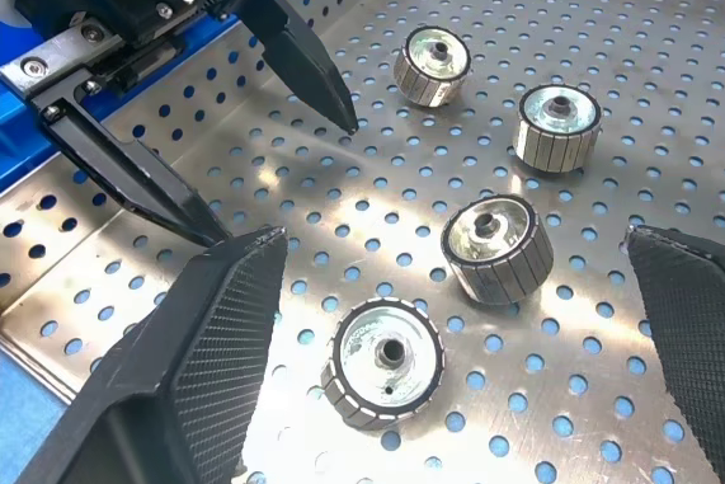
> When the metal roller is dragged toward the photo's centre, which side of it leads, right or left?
left
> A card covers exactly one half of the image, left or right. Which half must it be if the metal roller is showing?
left
